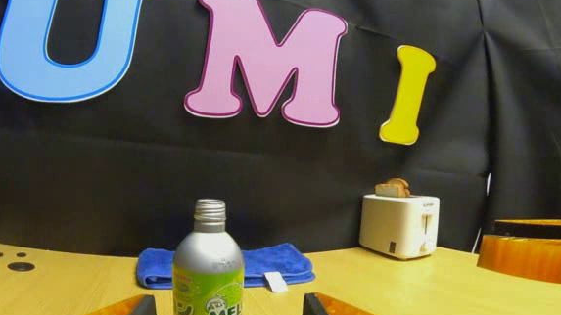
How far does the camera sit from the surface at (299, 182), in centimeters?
I'd say 69.1 centimeters.
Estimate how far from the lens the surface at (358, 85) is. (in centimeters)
Depth: 72.9 centimeters.
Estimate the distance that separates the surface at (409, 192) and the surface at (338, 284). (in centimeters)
Straight line: 44.3 centimeters.
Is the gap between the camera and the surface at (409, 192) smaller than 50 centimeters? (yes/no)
no
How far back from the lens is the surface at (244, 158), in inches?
24.5 inches, roughly.
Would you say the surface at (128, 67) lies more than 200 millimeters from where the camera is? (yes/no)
yes
